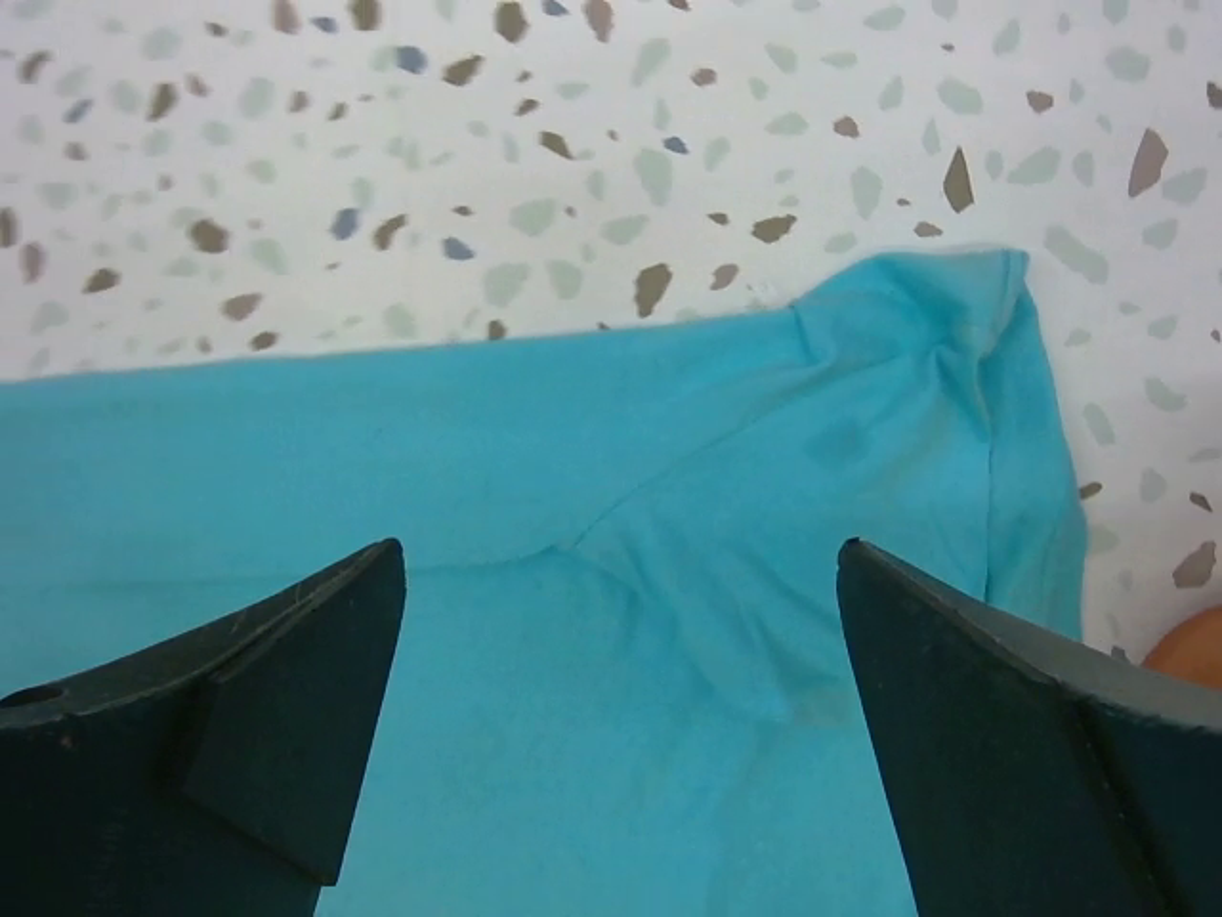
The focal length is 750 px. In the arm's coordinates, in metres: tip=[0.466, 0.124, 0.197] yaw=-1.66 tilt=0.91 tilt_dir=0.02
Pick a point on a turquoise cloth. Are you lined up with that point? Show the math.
Turquoise cloth: at (621, 734)
Where the gripper would land if lowered vertically: (681, 519)
Offset right in the picture ≈ -0.028 m
Offset up in the picture ≈ -0.097 m
Picture right, in the arm's axes = (cos(yaw), sin(yaw)) = (cos(-1.66), sin(-1.66)) = (-0.089, -0.996)
Picture up, in the arm's axes = (-sin(yaw), cos(yaw)) = (0.996, -0.089)
Move = offset right × picture right + offset up × picture up = -0.028 × (-0.089, -0.996) + (-0.097) × (0.996, -0.089) = (-0.094, 0.037) m
Target = tip + move = (0.466, 0.124) + (-0.094, 0.037) = (0.372, 0.161) m
Length of the move = √((-0.094)² + 0.037²) = 0.101 m
Lined up (within 0.02 m)? 0.101 ≥ 0.02, so no
